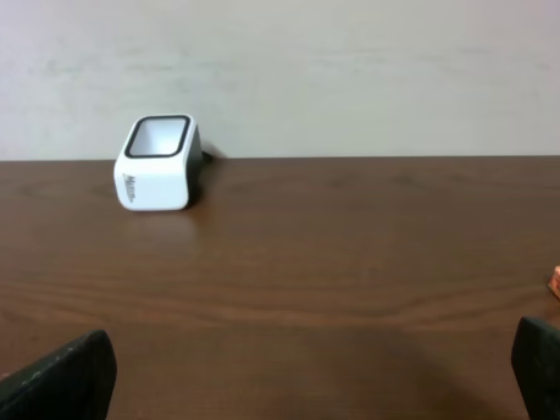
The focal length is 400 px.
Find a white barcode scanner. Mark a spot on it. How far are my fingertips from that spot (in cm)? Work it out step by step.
Where the fingertips would meet: at (304, 361), depth ~ 9.5 cm
White barcode scanner: at (157, 166), depth ~ 46.6 cm
Forward = object depth - fingertip depth = 46.6 - 9.5 = 37.1 cm
Right of the fingertips ~ -17.3 cm
Down from the fingertips ~ -9.3 cm
Distance = sqrt(forward**2 + right**2 + down**2) = sqrt(37.1**2 + (-17.3)**2 + (-9.3)**2) = 42.0 cm
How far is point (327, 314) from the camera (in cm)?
33.3
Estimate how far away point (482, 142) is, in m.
0.57
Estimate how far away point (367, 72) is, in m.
0.53
